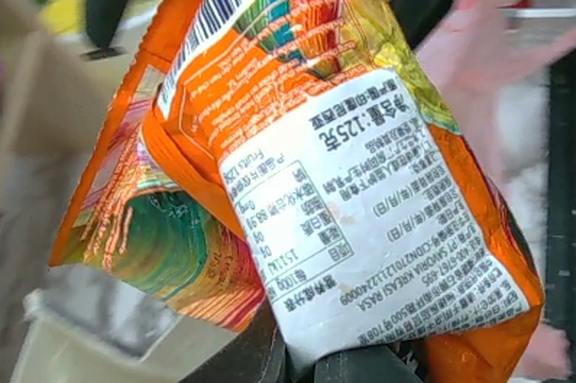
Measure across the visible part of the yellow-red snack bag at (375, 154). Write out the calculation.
True span ≈ 9.1 cm
Endpoints: (141, 48), (508, 215)
Span in pixels = sqrt((508 - 141)^2 + (215 - 48)^2) = 403 px
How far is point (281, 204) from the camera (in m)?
0.102
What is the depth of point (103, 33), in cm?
19.5
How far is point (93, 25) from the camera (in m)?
0.190
